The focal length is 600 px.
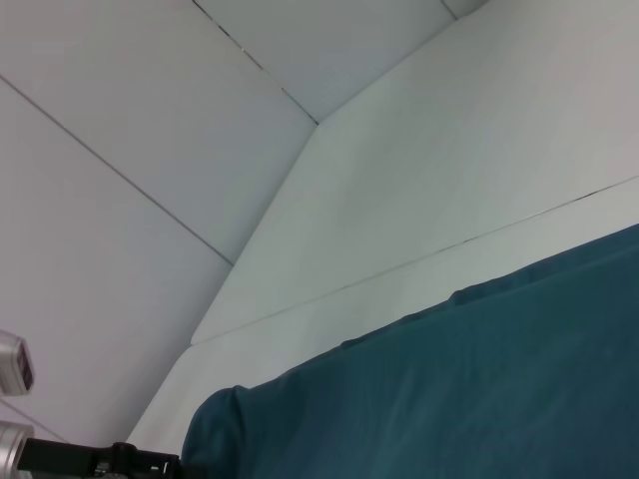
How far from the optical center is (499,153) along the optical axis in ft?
1.992

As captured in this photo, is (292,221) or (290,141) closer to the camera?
(292,221)

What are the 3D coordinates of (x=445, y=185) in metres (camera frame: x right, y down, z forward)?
(0.130, -0.062, 0.652)

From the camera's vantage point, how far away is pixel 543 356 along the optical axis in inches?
14.39

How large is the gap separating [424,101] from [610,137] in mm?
425

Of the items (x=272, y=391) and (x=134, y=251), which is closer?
(x=272, y=391)

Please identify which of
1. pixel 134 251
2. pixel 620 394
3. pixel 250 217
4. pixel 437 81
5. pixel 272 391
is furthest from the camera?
pixel 250 217

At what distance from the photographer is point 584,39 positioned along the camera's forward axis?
63.1cm

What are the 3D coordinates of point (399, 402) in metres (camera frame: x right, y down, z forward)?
(0.055, 0.118, 0.445)

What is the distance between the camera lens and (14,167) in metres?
0.963

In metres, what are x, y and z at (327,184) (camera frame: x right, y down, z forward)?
(0.004, -0.095, 0.981)

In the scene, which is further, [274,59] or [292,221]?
[274,59]

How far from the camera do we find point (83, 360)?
0.953 metres

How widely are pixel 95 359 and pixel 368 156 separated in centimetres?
53.5

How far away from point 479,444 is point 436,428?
0.041 m

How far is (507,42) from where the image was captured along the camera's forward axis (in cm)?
79.1

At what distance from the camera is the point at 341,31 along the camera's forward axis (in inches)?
44.00

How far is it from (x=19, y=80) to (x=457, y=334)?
2.860ft

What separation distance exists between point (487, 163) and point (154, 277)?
643 millimetres

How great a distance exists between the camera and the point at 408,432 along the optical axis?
16.33 inches

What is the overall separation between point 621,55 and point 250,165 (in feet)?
2.510

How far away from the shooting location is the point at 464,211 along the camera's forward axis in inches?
23.03

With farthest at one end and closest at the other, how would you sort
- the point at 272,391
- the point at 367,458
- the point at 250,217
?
the point at 250,217
the point at 272,391
the point at 367,458
